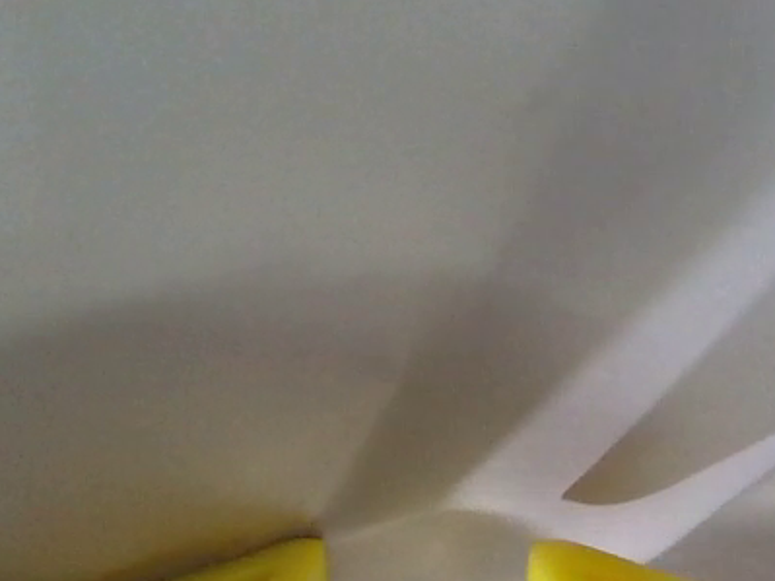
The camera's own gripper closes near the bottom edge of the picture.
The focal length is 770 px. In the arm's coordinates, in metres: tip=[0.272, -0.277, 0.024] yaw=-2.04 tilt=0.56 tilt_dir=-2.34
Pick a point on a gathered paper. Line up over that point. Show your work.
Gathered paper: at (395, 115)
Going straight down, the gripper lands at: (413, 557)
Offset right in the image ≈ 0.002 m
Offset up in the image ≈ 0.056 m
Image right, in the arm's axes = (cos(yaw), sin(yaw)) = (cos(-2.04), sin(-2.04)) = (-0.452, -0.892)
Image up, in the arm's axes = (-sin(yaw), cos(yaw)) = (0.892, -0.452)
Move = offset right * image right + offset up * image up = 0.002 * (-0.452, -0.892) + 0.056 * (0.892, -0.452) = (0.049, -0.027) m
Goal = tip + move = (0.272, -0.277) + (0.049, -0.027) = (0.321, -0.304) m
Distance to move = sqrt(0.049^2 + (-0.027)^2) = 0.056 m
Lined up already (within 0.02 m)? 0.056 >= 0.02, so no
